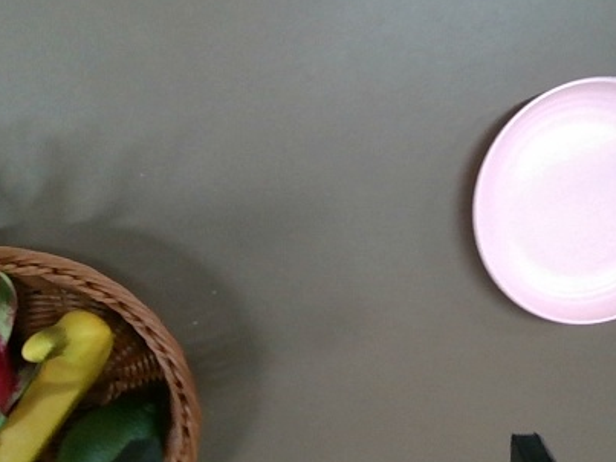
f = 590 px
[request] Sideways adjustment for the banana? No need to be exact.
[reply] Left by 0.22 m
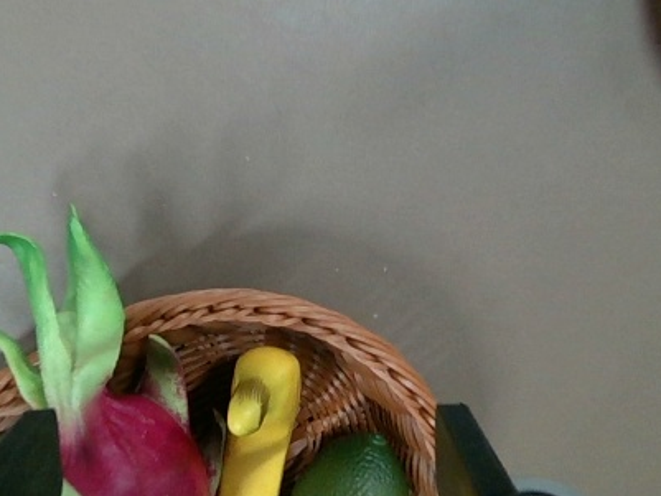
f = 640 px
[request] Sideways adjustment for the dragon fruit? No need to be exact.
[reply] Left by 0.06 m
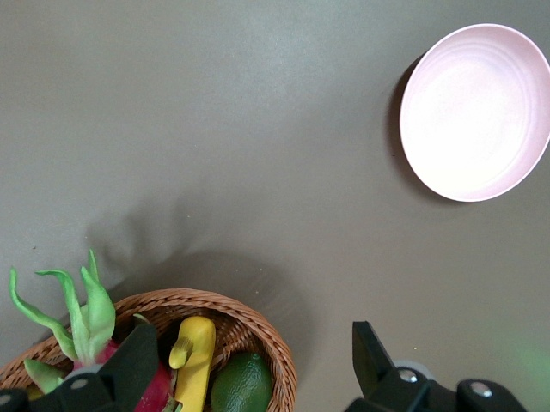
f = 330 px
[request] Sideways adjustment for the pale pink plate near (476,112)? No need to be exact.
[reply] Right by 0.25 m
